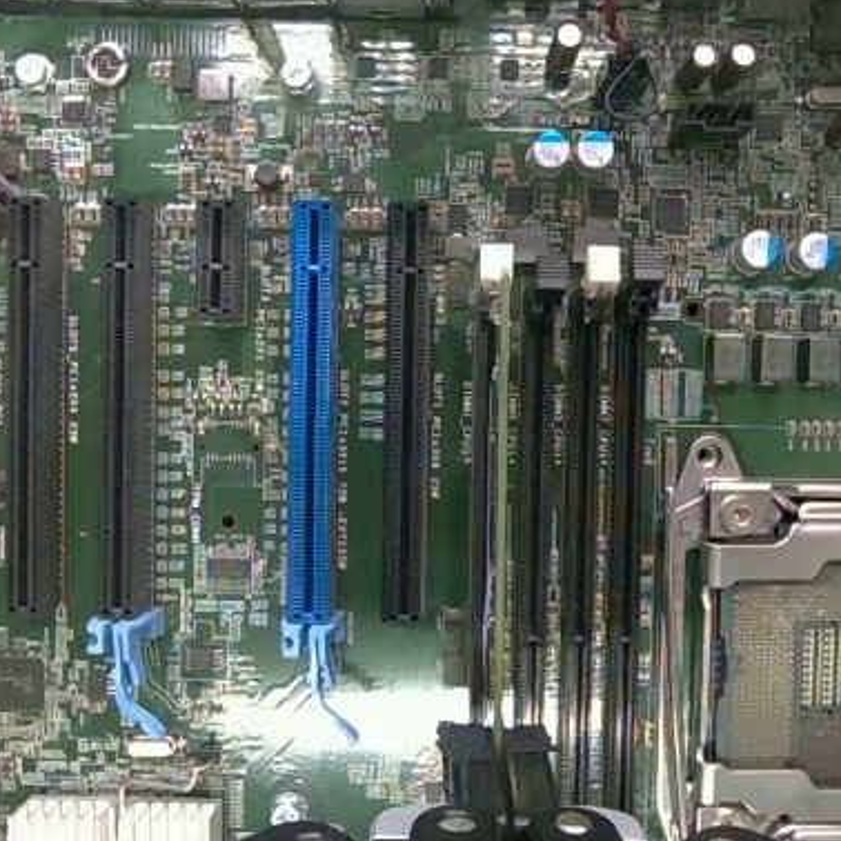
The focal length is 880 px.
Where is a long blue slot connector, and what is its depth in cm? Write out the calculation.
Position in the image: (312, 216)
Edges: (310, 201), (310, 628)
Span in the image = 628 - 201 = 427 px
Physical span ≈ 9.1 cm
Depth = focal length * physical span / span in the image = 880 * 9.1 / 427 = 18.8 cm
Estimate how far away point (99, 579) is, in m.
0.196
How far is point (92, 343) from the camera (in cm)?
19.5
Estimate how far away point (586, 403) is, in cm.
19.5
